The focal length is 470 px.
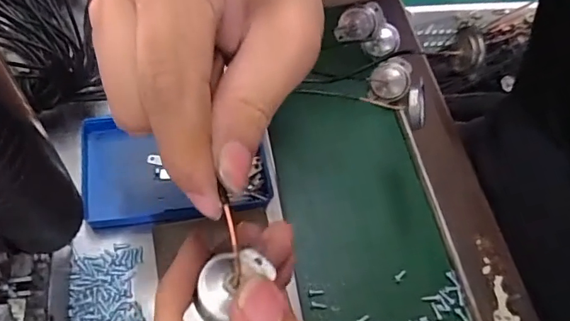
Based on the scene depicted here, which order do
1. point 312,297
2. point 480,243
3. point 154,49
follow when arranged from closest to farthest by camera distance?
point 154,49, point 312,297, point 480,243

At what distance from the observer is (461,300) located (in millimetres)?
315

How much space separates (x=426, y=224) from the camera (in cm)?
33.4

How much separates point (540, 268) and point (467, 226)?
0.043m

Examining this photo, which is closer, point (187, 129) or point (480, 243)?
point (187, 129)

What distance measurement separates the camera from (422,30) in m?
1.175

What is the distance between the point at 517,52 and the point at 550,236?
798mm

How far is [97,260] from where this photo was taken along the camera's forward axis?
26.2cm

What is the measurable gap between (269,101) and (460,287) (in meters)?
0.218

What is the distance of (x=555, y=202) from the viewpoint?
33.0 cm

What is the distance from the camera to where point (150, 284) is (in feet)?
0.857

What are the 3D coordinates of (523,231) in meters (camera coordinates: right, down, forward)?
(0.142, 0.042, 0.333)

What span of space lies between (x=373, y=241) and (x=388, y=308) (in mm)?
40

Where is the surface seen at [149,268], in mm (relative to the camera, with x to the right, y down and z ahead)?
(-79, 62, 266)

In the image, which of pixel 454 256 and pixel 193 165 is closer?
pixel 193 165

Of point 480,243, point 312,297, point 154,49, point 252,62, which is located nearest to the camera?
point 154,49

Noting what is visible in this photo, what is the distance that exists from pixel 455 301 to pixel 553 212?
82 millimetres

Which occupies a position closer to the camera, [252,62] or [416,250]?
[252,62]

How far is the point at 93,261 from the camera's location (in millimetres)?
262

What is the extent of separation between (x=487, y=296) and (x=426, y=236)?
45 millimetres

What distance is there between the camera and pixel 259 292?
5.53 inches

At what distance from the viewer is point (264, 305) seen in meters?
0.141

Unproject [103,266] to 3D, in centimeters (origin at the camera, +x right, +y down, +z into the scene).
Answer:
(-10.5, 6.1, 26.1)
